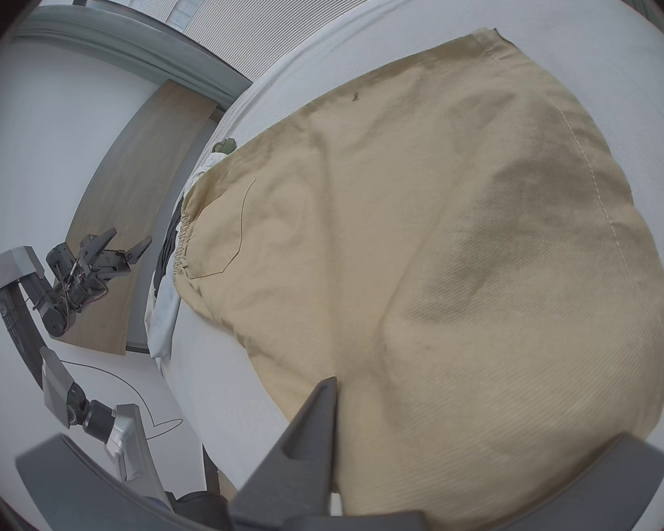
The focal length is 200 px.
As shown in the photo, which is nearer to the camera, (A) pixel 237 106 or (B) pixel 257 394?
(B) pixel 257 394

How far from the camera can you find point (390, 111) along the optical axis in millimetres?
148

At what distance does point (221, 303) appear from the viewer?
0.203 metres

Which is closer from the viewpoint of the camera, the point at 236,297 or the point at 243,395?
the point at 243,395

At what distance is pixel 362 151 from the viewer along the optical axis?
0.156 meters

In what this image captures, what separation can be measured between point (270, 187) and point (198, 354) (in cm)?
24.8

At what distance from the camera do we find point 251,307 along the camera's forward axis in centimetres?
17.6

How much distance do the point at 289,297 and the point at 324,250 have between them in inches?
1.84

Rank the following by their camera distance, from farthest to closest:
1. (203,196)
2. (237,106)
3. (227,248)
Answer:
(237,106) > (203,196) > (227,248)

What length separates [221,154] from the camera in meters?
0.434

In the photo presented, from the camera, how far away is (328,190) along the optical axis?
166 millimetres

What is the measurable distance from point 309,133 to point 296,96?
166 mm

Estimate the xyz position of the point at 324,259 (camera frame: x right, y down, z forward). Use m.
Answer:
(-0.006, -0.005, 0.152)

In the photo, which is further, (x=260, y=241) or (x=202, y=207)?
(x=202, y=207)

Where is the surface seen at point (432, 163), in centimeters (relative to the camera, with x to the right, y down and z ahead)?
(6.5, -6.8, 11.8)

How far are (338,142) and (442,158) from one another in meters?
0.099

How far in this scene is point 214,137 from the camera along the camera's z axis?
84.0 cm

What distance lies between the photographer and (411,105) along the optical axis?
0.449ft

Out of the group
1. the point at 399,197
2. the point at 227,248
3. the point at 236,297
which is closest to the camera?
the point at 399,197

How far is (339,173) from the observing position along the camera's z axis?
16.4cm

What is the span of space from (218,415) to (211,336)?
97 millimetres

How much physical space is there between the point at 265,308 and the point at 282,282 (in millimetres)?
26

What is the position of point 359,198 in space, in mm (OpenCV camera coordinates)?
(20, -49, 144)
